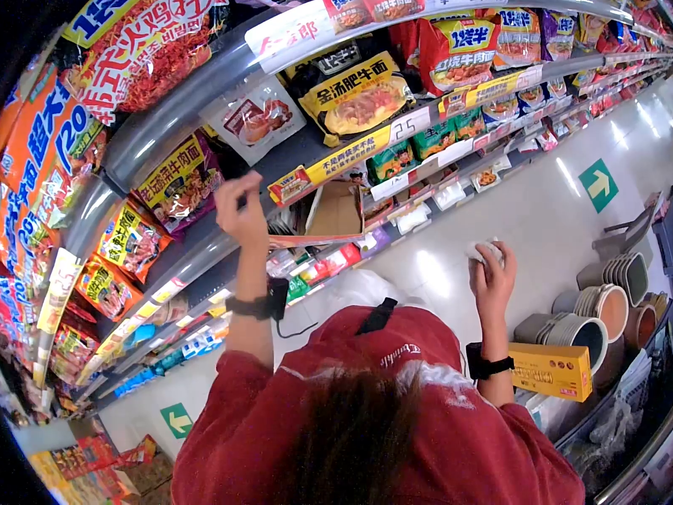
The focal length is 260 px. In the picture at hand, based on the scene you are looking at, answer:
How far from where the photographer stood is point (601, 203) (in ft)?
3.311

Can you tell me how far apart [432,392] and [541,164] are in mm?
1487

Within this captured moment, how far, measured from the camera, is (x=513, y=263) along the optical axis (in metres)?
0.351

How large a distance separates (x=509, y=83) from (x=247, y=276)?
0.595 metres

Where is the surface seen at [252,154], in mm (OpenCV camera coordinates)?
(-147, -166, 405)

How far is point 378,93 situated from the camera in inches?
12.92

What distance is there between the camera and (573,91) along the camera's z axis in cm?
51.6

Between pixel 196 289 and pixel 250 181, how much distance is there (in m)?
0.541

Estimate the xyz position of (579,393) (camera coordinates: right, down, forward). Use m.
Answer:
(0.818, 0.501, 0.485)

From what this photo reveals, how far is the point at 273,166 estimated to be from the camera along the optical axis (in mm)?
411

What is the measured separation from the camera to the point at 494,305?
34.8 centimetres

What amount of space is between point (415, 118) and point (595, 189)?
1.756 m

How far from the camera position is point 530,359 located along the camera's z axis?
746mm

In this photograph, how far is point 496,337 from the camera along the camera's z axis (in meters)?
0.345

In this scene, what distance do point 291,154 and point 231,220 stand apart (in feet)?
0.545

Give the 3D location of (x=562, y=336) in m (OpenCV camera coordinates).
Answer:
(0.864, 0.335, 0.677)

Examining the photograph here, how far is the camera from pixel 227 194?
29.9 centimetres
